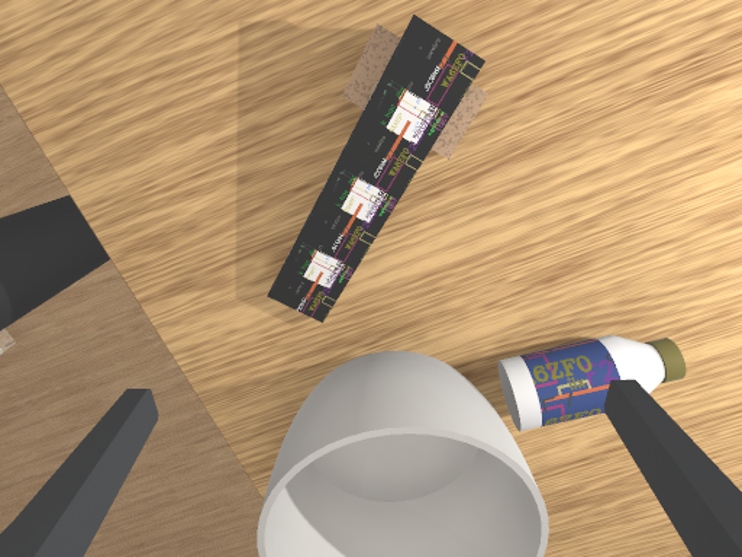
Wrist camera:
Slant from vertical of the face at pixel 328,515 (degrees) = 11 deg
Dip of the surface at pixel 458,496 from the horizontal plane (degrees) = 76 deg
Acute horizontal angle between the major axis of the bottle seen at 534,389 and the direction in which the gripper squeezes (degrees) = 13 deg
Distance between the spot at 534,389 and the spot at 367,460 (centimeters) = 16 cm
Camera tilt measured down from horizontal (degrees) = 69 deg
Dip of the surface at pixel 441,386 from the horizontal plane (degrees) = 85 deg
